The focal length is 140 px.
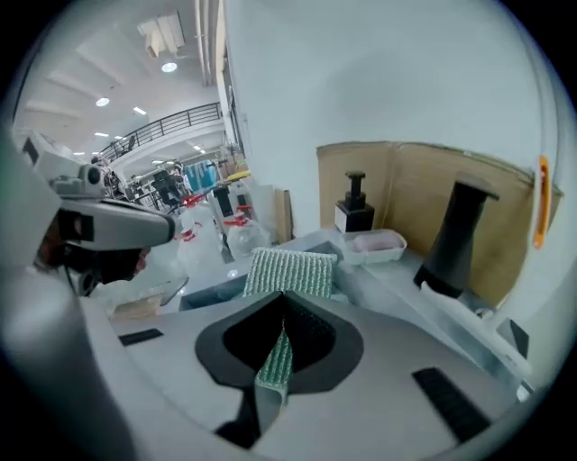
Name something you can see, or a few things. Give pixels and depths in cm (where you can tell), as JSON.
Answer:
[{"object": "pump bottle", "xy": [353, 212], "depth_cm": 26.2}, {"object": "scrubber", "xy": [290, 269]}]

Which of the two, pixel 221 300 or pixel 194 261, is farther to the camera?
pixel 194 261

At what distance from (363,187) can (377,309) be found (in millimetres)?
288

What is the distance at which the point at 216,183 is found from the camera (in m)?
2.016

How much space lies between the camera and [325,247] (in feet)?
1.001

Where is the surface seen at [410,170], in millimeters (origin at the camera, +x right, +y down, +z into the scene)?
(239, -110, 202)

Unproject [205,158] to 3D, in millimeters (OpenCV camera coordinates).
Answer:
(-3272, -2673, 4472)

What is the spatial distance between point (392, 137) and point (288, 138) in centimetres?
53.1

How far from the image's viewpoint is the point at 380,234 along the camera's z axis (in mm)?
241

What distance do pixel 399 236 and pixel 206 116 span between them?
641.3 centimetres

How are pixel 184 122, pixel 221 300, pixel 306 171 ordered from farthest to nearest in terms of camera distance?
pixel 184 122, pixel 306 171, pixel 221 300

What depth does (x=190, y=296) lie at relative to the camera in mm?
215

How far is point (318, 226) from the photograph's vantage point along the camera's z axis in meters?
0.633

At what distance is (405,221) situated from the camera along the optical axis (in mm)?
242

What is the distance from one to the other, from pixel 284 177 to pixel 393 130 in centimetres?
68.4

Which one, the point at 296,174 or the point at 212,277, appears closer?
the point at 212,277

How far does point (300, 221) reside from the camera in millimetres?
809

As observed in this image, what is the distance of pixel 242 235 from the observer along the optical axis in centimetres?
73.9
